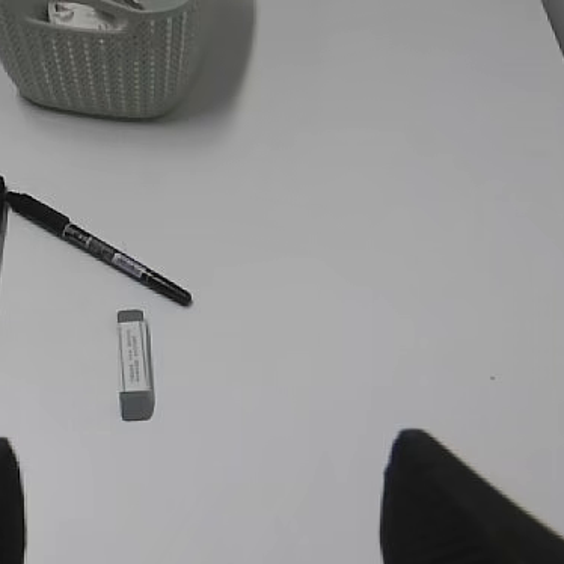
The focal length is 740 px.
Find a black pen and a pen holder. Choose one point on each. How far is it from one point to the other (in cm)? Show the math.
Black pen: pixel (33, 210), depth ≈ 46.1 cm
Pen holder: pixel (130, 67), depth ≈ 47.8 cm
Gap in the image plane ≈ 11.1 cm
Depth gap = 47.8 - 46.1 = 1.7 cm
Total distance = sqrt(gap in the image plane^2 + depth gap^2) = sqrt(11.1^2 + 1.7^2) = 11.2 cm
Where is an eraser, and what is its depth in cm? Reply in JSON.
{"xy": [137, 398], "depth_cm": 38.2}
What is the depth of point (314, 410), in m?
0.391
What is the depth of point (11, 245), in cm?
45.1
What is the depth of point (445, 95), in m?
0.556
